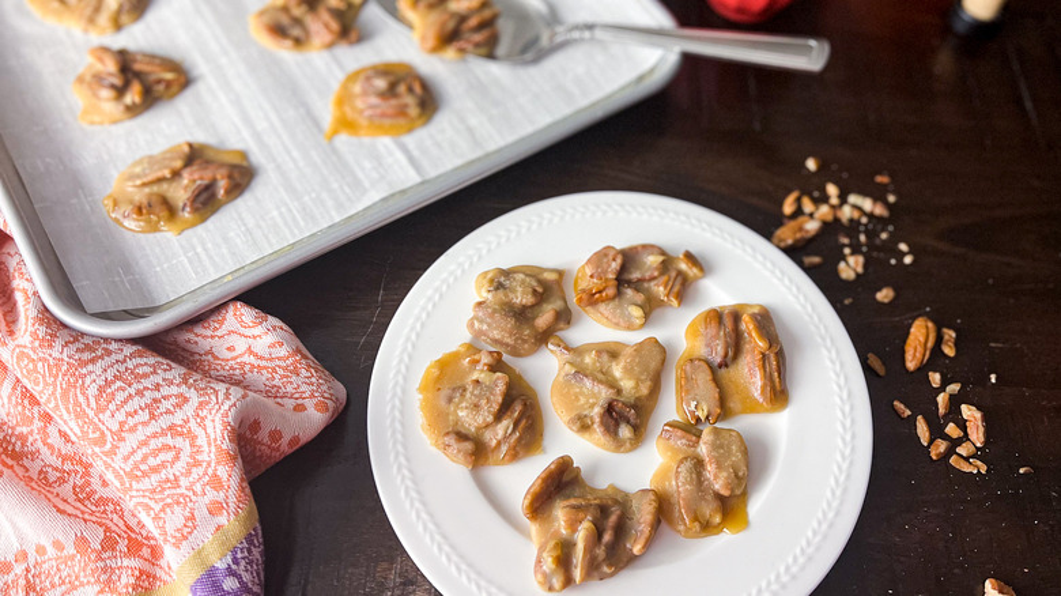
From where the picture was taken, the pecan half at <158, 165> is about 51 cm away.
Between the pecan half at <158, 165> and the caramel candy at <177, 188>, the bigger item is the caramel candy.
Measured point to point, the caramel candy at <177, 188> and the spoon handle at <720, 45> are 24 cm apart.
